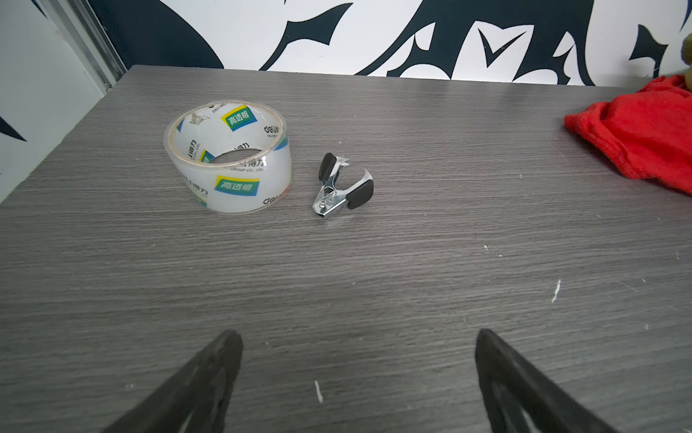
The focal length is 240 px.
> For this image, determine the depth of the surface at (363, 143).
27.9 centimeters.
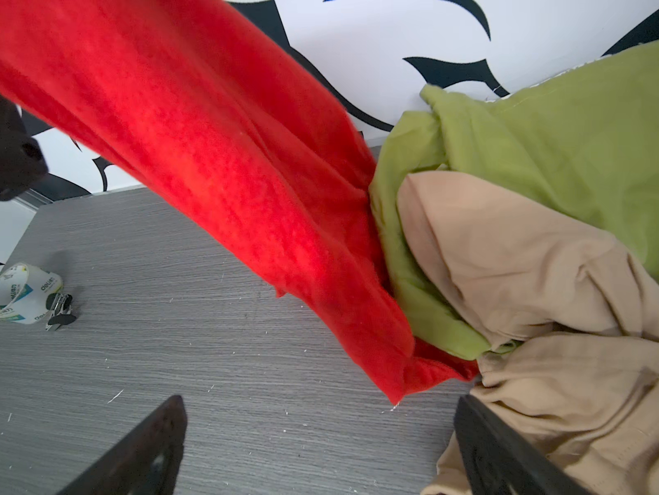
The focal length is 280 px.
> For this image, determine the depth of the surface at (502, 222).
20.2 centimeters.
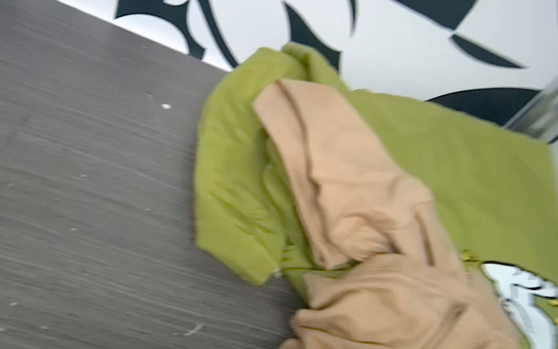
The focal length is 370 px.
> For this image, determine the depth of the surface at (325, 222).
25.1 centimeters.
